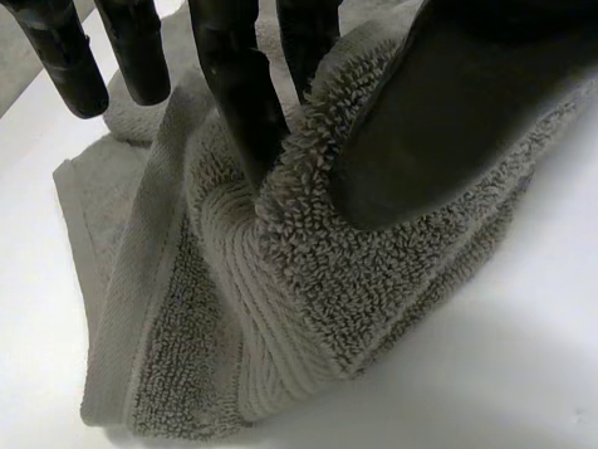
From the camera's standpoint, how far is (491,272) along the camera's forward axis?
0.558ft

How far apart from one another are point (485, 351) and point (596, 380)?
31mm

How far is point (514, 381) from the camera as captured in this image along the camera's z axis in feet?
0.481

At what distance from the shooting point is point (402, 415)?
15.7cm

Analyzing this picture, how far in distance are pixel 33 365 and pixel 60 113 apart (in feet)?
0.997

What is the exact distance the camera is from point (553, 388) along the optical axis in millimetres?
141

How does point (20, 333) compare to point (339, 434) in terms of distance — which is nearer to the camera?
point (339, 434)

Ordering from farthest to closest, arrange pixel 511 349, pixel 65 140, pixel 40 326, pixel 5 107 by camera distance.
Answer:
pixel 5 107
pixel 65 140
pixel 40 326
pixel 511 349

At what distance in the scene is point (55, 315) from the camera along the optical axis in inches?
11.35

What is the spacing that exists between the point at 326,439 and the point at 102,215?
222 mm

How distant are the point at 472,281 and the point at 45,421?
0.705ft

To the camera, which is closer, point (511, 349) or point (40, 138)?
point (511, 349)

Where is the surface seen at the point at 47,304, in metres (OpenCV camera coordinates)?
(-0.155, 0.050, 0.299)

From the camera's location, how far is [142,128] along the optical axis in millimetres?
342

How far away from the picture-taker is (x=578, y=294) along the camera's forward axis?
152mm

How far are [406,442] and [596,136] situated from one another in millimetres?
129

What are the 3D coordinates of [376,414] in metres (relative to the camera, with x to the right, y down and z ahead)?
(0.026, 0.063, 0.161)

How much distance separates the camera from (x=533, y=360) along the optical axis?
147mm

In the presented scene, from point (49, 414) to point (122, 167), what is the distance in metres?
0.169

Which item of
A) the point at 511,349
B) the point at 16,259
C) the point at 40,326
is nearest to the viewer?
the point at 511,349

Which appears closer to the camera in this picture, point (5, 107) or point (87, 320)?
point (87, 320)

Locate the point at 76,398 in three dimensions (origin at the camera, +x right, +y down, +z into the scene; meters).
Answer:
(-0.110, 0.086, 0.239)

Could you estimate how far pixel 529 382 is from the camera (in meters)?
0.144
